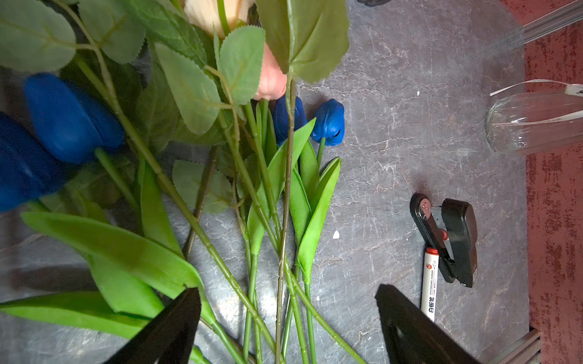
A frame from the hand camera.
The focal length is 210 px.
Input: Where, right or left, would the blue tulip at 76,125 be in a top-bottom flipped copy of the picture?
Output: left
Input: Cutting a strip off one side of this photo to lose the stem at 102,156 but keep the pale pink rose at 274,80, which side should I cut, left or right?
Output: left
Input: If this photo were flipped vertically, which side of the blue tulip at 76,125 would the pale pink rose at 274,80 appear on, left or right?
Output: right
